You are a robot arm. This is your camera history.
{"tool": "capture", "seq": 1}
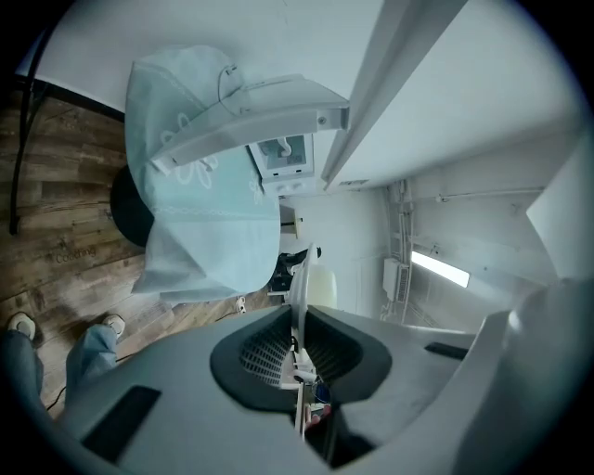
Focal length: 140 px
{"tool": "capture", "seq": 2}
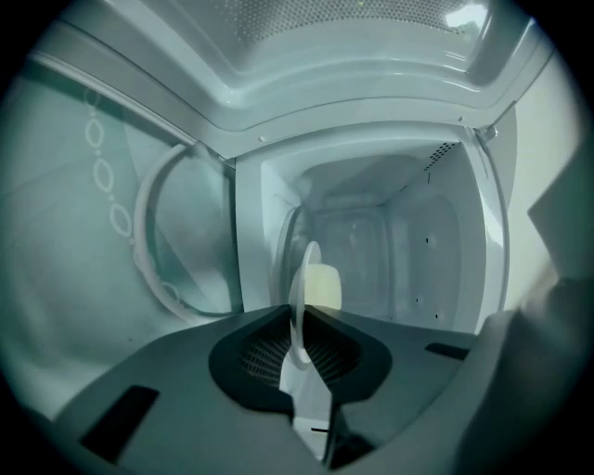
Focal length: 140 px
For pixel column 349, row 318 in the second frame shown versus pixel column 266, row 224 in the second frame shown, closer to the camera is pixel column 349, row 318 in the second frame shown.
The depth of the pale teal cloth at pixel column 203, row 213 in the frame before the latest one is 0.9 feet.
